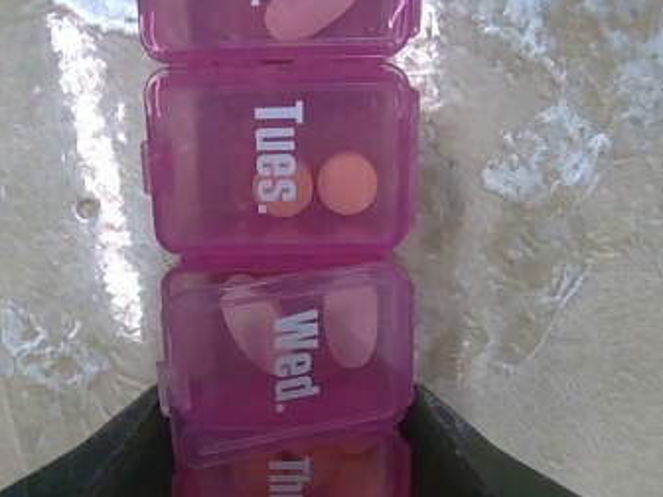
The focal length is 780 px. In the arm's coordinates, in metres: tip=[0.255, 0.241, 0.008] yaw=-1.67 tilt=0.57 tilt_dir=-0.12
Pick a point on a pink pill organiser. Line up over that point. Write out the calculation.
Pink pill organiser: pixel (271, 162)
Going straight down, the gripper lands at: (290, 401)
Offset right in the image ≈ -0.003 m
Offset up in the image ≈ 0.048 m
Image right, in the arm's axes = (cos(yaw), sin(yaw)) = (cos(-1.67), sin(-1.67)) = (-0.099, -0.995)
Image up, in the arm's axes = (-sin(yaw), cos(yaw)) = (0.995, -0.099)
Move = offset right × image right + offset up × image up = -0.003 × (-0.099, -0.995) + 0.048 × (0.995, -0.099) = (0.048, -0.002) m
New position = tip + move = (0.255, 0.241) + (0.048, -0.002) = (0.303, 0.239) m
Length of the move = √(0.048² + (-0.002)²) = 0.048 m
Already lined up (within 0.02 m)? 0.048 ≥ 0.02, so no
